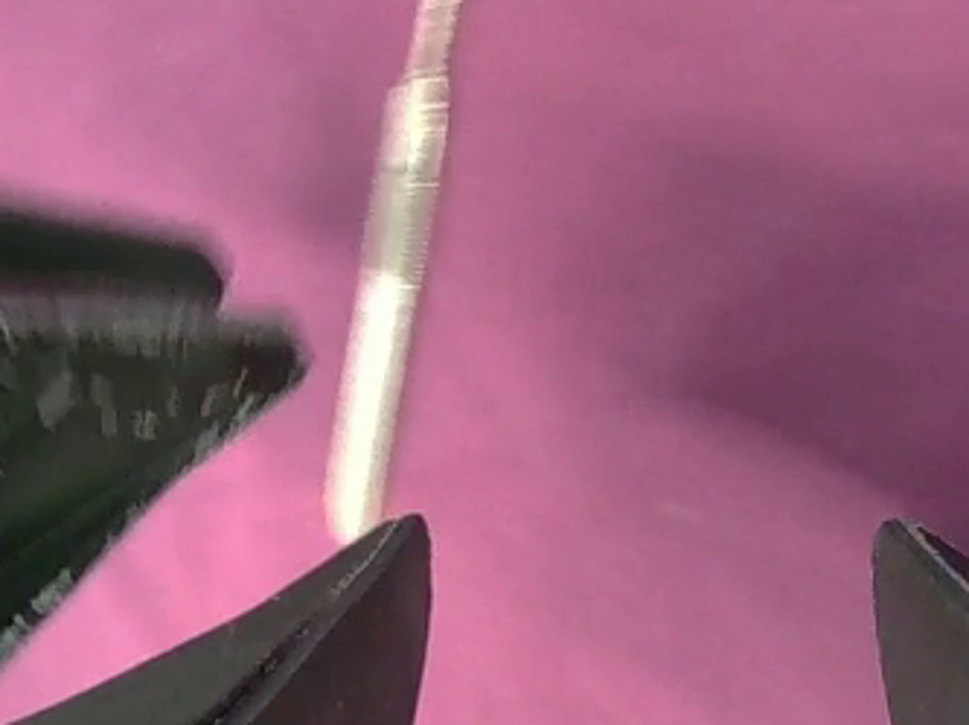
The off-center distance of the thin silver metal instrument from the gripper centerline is 45 millimetres left.
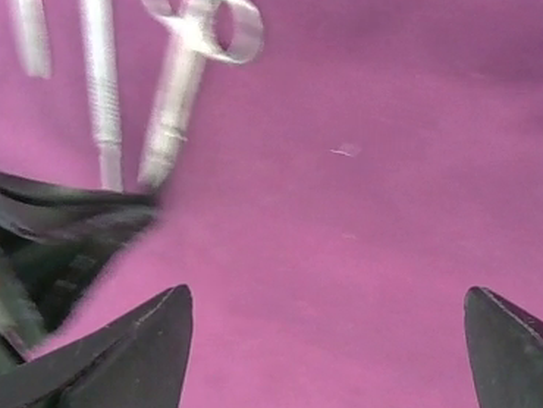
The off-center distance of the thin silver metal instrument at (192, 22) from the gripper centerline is 54 millimetres left.
